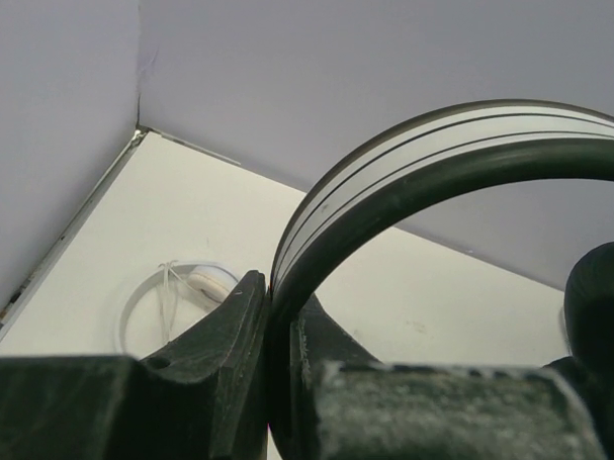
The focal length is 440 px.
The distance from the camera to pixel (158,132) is 0.86 m.
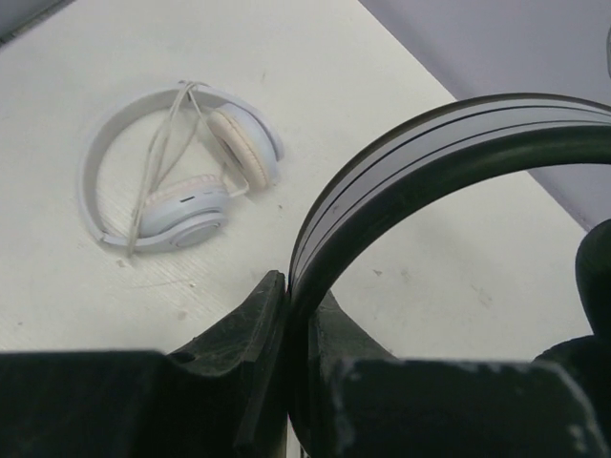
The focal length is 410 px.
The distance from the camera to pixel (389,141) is 0.11 m.
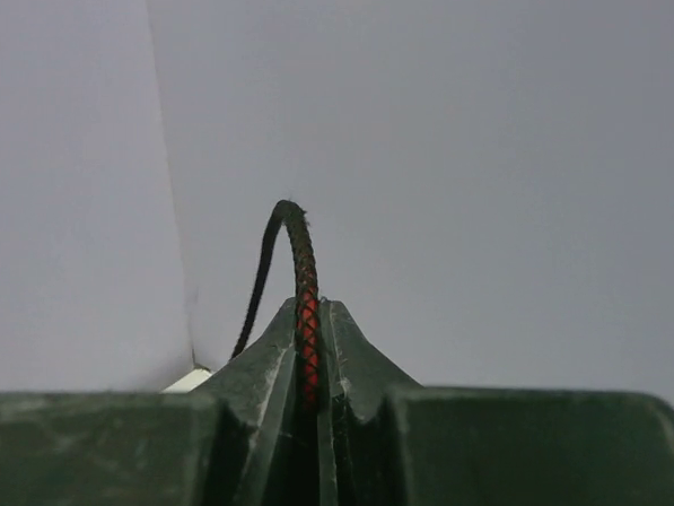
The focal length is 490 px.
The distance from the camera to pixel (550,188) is 0.47 m.
